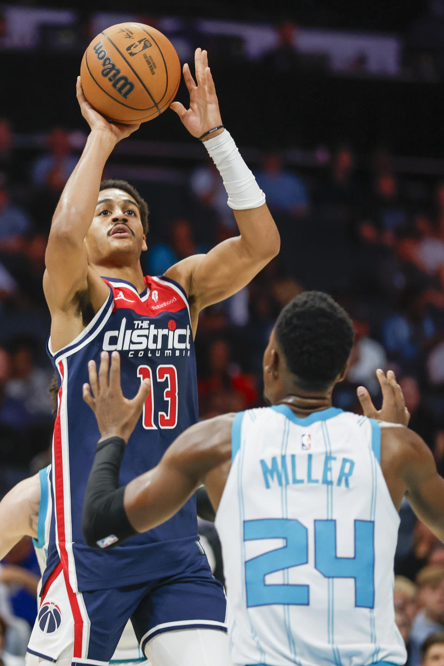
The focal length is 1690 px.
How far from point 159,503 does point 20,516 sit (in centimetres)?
342

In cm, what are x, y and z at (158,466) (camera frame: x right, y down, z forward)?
(-19, 41, 514)

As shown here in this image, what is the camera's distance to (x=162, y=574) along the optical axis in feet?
22.2

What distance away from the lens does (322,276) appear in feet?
69.1

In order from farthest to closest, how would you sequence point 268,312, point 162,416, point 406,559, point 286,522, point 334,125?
point 334,125, point 268,312, point 406,559, point 162,416, point 286,522

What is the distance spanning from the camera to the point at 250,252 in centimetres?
795

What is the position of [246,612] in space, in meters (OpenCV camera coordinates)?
(0.07, 0.80, 4.85)

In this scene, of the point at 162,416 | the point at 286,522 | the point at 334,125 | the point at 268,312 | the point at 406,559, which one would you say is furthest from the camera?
the point at 334,125

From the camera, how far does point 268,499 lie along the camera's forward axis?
4.87 metres

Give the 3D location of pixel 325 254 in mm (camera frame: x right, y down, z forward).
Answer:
(1319, -1002, 21406)

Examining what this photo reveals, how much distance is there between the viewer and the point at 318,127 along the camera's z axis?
2331cm

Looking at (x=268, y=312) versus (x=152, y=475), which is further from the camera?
(x=268, y=312)

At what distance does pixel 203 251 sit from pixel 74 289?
12748 millimetres

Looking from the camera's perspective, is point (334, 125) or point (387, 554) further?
point (334, 125)

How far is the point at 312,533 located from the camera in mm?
4789

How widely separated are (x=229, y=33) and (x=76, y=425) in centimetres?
1856

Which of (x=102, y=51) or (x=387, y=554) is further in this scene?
(x=102, y=51)

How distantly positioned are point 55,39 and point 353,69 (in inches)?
178

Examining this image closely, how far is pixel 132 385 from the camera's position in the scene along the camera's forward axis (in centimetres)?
705

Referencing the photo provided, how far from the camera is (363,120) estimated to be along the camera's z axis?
2355 cm

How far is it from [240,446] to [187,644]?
1765mm

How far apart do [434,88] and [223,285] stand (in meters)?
16.3

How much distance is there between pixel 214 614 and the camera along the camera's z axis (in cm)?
675
